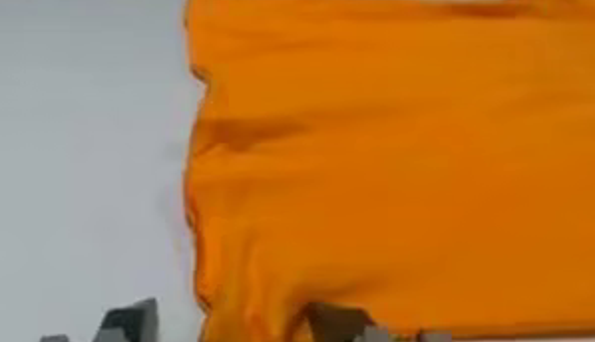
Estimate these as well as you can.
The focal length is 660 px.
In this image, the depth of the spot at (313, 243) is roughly 11 inches.
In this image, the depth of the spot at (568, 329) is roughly 10 inches.
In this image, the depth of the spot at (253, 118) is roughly 14 inches.
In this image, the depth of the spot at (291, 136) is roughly 14 inches.
